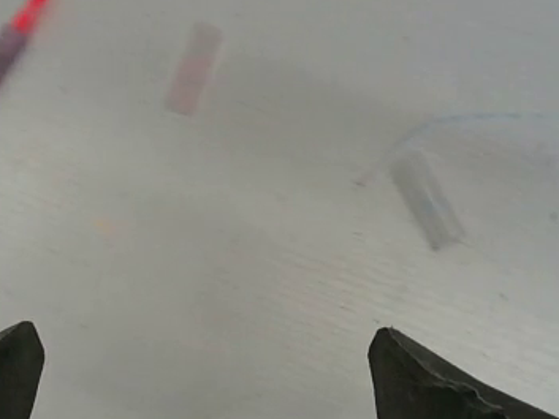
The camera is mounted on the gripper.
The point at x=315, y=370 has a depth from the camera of 24.6 centimeters.
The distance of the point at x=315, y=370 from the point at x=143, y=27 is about 17.4 centimeters.
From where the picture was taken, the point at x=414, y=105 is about 27.3 centimeters away.
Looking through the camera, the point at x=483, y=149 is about 26.5 centimeters away.
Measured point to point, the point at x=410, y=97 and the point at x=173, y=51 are 10.8 centimeters apart.
